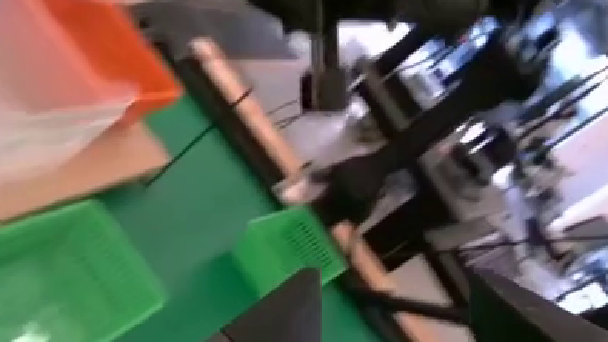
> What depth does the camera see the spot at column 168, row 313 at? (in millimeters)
509 millimeters, roughly.
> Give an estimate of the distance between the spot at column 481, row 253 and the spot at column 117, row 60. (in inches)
roughly 35.6 inches
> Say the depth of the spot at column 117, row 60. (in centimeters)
56.7 centimeters or so.
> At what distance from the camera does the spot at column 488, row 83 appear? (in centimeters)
62.6 centimeters.
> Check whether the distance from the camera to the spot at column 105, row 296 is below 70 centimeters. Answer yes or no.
yes
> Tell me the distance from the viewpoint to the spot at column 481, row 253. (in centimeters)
Maybe 114.5 centimeters.
